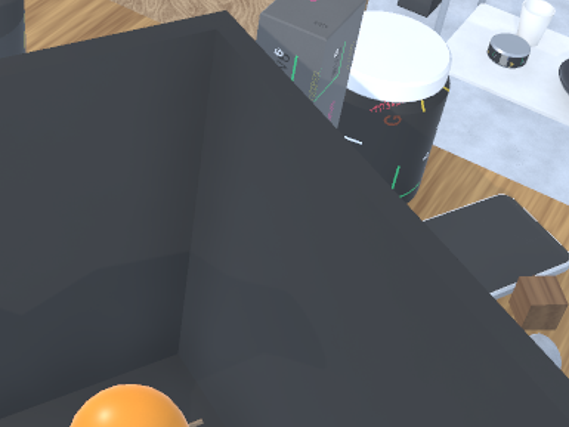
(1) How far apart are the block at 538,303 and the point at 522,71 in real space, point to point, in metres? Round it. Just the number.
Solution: 1.67
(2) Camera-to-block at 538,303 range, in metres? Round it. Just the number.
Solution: 0.64
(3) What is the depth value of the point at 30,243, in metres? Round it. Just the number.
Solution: 0.48
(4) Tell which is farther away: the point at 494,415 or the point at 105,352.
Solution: point at 105,352
